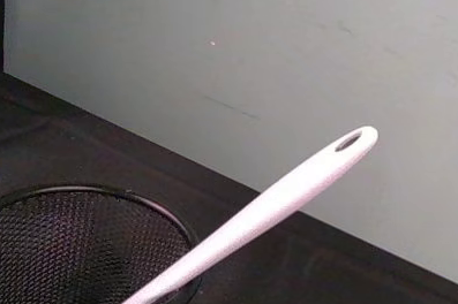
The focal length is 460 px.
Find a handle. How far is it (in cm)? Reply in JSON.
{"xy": [310, 176], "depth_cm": 15.9}
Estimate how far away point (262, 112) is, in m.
0.758
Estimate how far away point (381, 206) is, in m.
0.754
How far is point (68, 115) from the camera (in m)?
0.459
